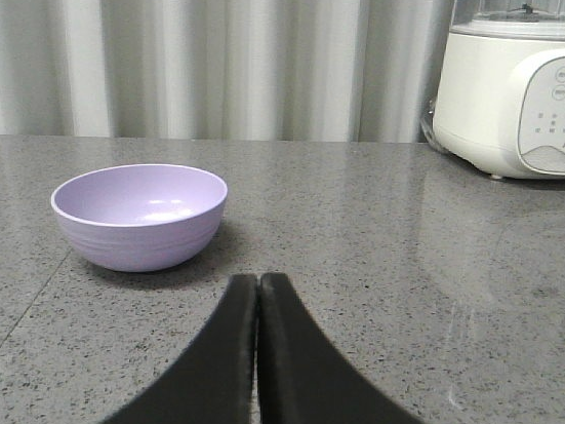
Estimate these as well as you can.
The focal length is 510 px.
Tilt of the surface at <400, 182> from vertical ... 90 degrees
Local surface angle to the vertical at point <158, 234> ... 12 degrees
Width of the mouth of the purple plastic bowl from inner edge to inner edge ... 13 cm
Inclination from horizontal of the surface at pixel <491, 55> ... 89 degrees
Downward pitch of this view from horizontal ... 23 degrees
